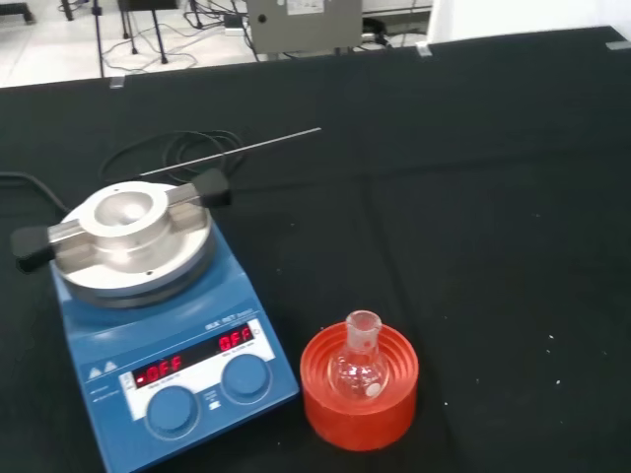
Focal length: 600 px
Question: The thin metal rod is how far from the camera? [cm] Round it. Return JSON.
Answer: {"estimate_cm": 80}

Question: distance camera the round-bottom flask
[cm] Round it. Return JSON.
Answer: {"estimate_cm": 47}

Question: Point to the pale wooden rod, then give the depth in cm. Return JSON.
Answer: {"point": null, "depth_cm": null}

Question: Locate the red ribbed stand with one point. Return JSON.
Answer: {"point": [360, 423]}

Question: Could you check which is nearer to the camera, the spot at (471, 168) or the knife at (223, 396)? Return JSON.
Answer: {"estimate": null}

